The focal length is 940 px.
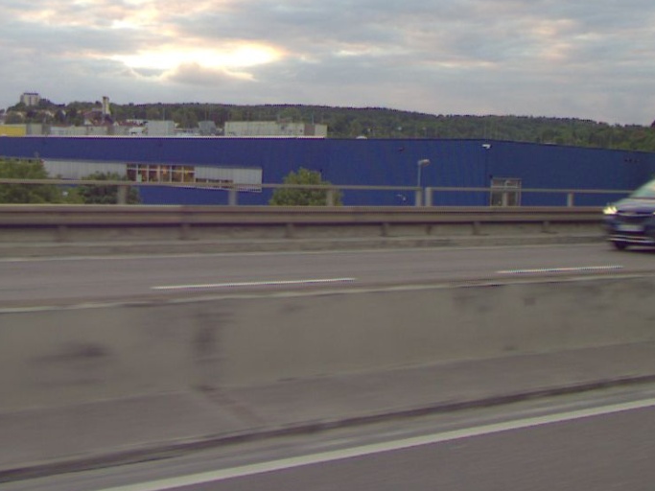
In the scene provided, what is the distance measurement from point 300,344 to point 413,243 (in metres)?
13.1

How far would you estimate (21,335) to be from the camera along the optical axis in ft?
17.5

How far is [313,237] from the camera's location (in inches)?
728

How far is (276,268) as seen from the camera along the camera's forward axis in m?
13.8

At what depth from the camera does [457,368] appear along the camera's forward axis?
733 centimetres

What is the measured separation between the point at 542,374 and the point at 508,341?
1.77 feet

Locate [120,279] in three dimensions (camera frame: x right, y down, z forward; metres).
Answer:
(-2.59, 0.42, 11.58)

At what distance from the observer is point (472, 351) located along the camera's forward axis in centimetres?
768

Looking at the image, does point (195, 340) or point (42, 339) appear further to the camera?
point (195, 340)

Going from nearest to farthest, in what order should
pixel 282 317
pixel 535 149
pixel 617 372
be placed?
pixel 282 317, pixel 617 372, pixel 535 149

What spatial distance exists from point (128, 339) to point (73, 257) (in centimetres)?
913

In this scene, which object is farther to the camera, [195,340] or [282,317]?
[282,317]

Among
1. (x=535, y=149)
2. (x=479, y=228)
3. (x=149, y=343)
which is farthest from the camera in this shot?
(x=535, y=149)

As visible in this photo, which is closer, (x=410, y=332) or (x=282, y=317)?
(x=282, y=317)

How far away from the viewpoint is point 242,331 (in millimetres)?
6305

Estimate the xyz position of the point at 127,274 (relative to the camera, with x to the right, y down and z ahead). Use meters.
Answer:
(-2.64, 0.37, 12.20)

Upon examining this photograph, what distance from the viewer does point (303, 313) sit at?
6.67m

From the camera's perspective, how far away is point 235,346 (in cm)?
627

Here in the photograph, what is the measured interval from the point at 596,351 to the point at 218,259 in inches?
316

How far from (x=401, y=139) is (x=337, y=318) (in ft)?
246

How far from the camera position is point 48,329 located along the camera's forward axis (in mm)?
5456

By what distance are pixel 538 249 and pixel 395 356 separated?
13.5m

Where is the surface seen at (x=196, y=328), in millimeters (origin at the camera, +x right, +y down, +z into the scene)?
(-865, 514, 6108)
